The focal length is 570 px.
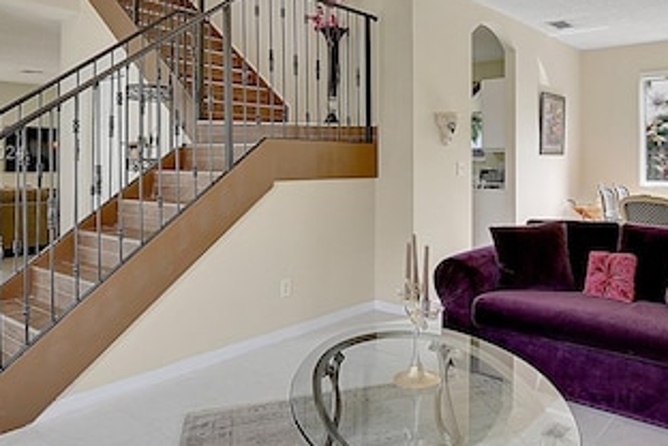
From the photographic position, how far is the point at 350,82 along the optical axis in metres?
4.97

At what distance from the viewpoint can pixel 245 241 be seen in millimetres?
4040

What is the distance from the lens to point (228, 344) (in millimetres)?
4021

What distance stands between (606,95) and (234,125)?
533 cm

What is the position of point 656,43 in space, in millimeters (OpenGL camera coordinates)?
(4120, 2274, -6516)

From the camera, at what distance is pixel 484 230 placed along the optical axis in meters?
6.67

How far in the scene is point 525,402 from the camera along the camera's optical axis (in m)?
2.12

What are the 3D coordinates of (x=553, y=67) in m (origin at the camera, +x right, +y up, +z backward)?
(2.76, 1.95, -6.66)

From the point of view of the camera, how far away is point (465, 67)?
16.5ft

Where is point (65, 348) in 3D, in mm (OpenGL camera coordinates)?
(-1303, -600, -3282)

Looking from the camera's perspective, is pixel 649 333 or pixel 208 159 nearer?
pixel 649 333

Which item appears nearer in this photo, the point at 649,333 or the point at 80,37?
the point at 649,333

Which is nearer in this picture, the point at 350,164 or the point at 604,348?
the point at 604,348

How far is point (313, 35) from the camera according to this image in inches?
208

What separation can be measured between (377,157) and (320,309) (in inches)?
51.9

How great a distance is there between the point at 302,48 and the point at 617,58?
14.4ft

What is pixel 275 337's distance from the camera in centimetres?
428

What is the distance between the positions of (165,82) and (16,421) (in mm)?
3286

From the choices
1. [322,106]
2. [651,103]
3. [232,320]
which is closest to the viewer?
[232,320]

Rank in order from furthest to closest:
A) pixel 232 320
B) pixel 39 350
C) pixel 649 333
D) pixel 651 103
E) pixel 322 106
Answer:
pixel 651 103 → pixel 322 106 → pixel 232 320 → pixel 39 350 → pixel 649 333

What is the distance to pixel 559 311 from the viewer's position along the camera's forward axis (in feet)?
10.0

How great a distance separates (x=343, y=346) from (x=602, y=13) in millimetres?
4657

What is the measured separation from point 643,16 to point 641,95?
5.89ft
